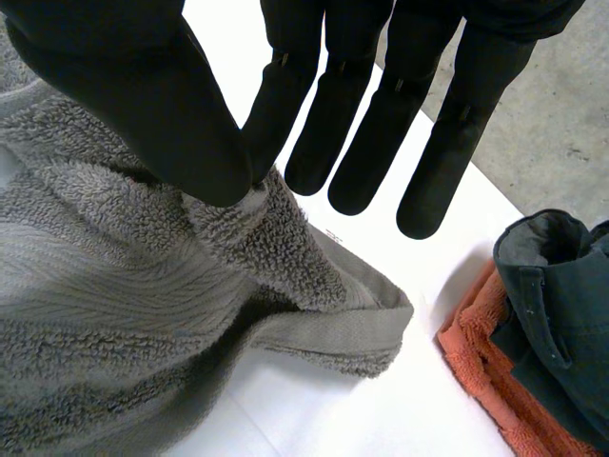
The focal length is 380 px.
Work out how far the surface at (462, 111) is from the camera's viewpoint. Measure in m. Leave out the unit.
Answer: 0.114
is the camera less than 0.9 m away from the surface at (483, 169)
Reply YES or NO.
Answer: YES
